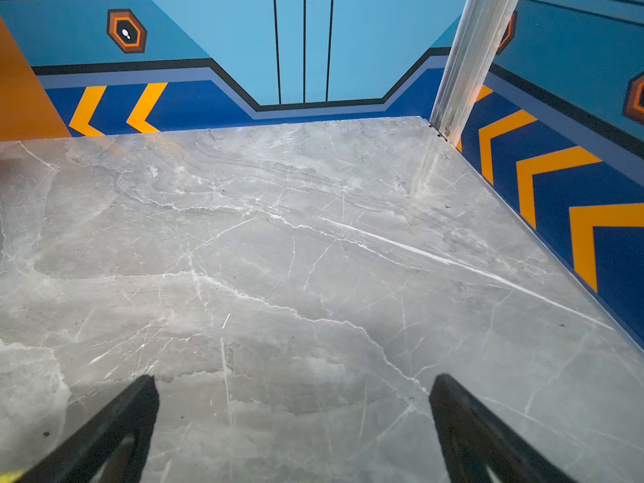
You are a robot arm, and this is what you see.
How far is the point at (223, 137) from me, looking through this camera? Its depth is about 36.6 cm.
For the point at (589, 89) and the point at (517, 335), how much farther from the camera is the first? Around 7.3 cm deeper.
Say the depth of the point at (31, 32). The point at (31, 32) sits about 29.0 cm away.
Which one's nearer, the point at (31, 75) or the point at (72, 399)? The point at (72, 399) is the nearer one.
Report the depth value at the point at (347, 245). Looks like 24.9 cm.
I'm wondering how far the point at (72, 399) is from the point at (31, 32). Close to 40.8 cm.
